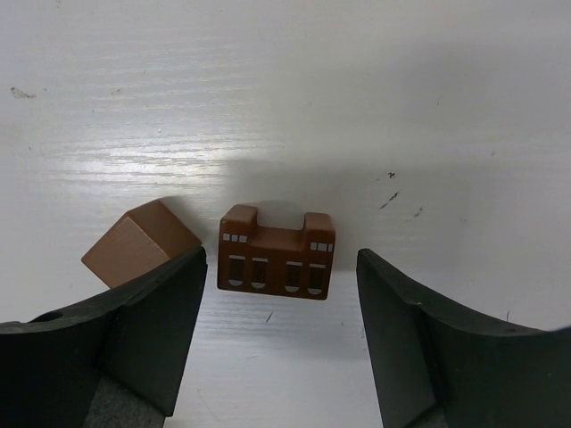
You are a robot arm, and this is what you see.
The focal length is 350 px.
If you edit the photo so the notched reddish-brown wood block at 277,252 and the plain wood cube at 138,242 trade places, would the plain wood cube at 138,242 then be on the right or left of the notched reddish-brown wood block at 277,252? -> right
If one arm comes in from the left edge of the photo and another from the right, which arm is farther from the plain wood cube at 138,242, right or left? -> right
